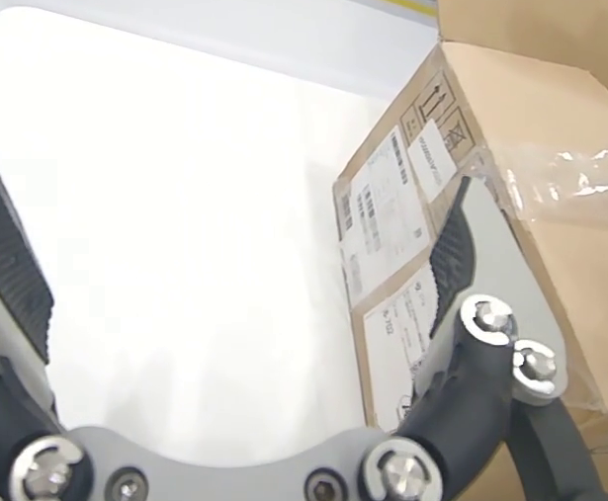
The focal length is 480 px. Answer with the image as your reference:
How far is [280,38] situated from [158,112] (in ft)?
5.058

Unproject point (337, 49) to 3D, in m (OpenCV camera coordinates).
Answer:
(0.150, -0.822, 1.886)

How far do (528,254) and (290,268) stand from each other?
178 millimetres

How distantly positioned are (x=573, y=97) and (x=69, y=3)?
1.563 metres

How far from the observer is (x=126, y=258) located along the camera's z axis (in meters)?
0.311

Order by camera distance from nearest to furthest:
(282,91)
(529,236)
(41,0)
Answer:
(529,236)
(282,91)
(41,0)

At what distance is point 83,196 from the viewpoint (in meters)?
0.318

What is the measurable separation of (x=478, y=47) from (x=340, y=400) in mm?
247

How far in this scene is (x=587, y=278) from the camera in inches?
8.93

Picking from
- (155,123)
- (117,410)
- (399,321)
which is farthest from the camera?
(155,123)

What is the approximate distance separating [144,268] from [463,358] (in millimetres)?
261

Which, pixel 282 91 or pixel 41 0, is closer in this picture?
pixel 282 91

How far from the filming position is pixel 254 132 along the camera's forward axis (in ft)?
1.406

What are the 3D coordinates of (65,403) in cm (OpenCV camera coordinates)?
(-12.8, 8.4, 25.4)

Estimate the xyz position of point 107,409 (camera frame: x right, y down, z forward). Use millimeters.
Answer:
(-107, 88, 263)

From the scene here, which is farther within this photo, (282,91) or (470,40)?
(282,91)

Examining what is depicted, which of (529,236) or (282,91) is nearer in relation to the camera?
(529,236)

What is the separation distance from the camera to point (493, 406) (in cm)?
8.3

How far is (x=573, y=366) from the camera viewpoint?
20.4 cm

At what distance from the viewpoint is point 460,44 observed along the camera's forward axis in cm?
30.8

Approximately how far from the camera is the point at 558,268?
0.221 metres

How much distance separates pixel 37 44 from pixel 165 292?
0.258 m

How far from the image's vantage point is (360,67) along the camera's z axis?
1.876m
